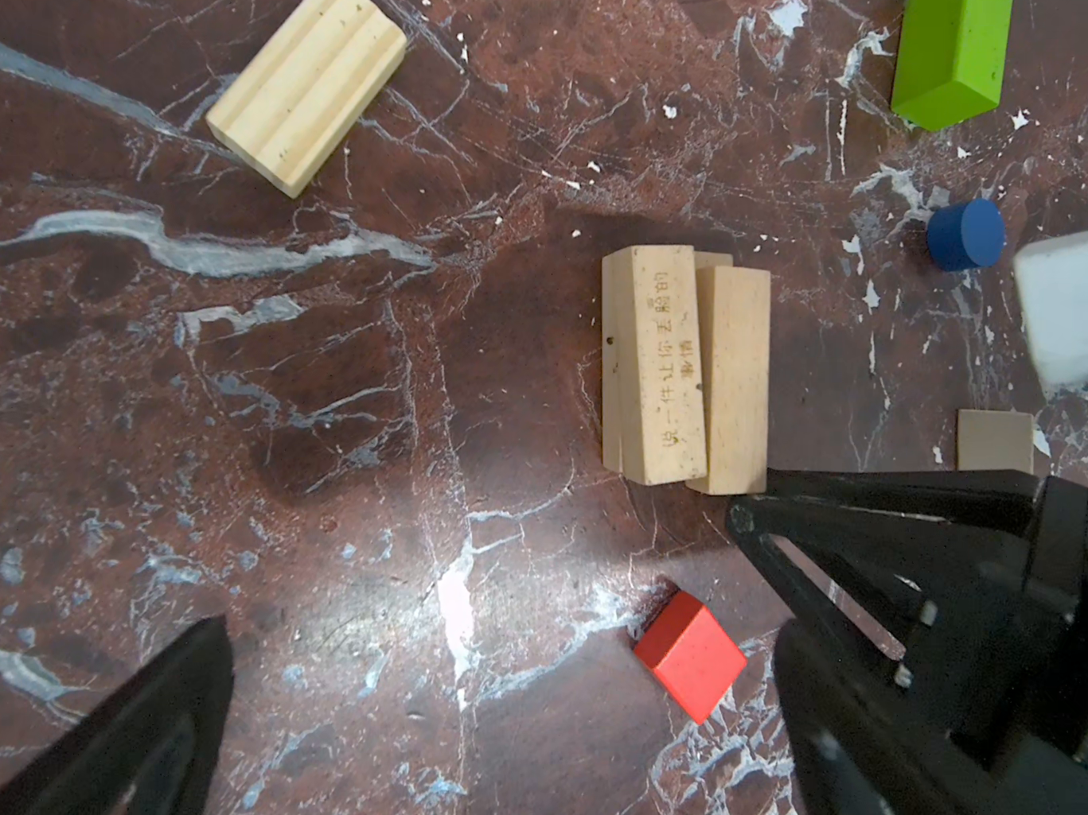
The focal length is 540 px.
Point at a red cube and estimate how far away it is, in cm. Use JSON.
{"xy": [688, 650], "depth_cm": 19.9}
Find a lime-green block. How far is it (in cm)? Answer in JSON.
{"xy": [953, 40], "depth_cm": 23.4}
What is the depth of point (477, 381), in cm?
19.1
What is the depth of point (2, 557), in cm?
14.9
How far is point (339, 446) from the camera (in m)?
0.177
